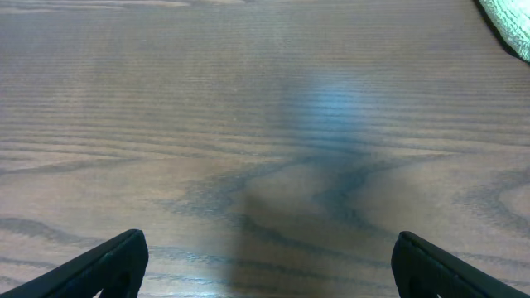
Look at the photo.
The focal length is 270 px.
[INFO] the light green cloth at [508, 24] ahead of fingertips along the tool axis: 18.9 cm
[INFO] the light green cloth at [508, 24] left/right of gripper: right
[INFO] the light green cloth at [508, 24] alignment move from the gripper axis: 21.3 cm right, then 6.8 cm up
